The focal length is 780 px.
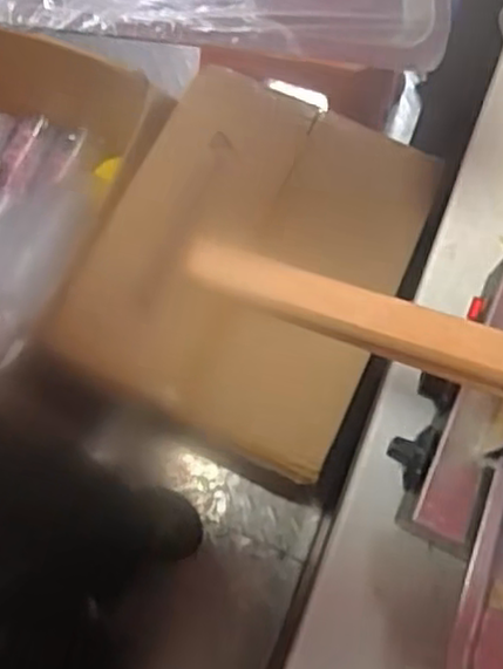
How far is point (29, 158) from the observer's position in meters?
1.402

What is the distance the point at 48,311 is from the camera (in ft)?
3.878

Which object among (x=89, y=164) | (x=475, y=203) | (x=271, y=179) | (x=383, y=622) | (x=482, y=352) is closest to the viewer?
(x=482, y=352)

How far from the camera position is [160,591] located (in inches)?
53.95

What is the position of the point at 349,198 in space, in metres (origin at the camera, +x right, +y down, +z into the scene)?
(0.133, -0.188, 1.050)

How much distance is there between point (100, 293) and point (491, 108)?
63.0 cm

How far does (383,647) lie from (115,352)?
0.564 m

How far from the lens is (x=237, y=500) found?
4.596 ft

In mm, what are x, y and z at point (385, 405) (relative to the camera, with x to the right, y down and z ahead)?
(111, 55, 677)

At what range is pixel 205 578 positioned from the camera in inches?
55.06

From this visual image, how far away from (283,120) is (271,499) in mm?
669

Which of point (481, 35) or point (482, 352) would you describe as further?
point (481, 35)

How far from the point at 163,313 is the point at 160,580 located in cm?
52.2

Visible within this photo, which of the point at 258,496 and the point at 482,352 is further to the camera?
the point at 258,496

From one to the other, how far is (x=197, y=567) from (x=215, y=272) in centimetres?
103.6

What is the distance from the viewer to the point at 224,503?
55.18 inches

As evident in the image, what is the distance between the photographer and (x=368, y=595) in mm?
648

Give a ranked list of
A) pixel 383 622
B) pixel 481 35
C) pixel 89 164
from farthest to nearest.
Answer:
pixel 89 164 > pixel 481 35 > pixel 383 622

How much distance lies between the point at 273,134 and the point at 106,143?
0.419 metres

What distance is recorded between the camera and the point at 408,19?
45.7 centimetres

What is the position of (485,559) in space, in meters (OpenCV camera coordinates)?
(0.153, 0.142, 0.549)

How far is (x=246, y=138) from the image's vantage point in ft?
3.488

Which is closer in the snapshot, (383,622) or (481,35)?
(383,622)
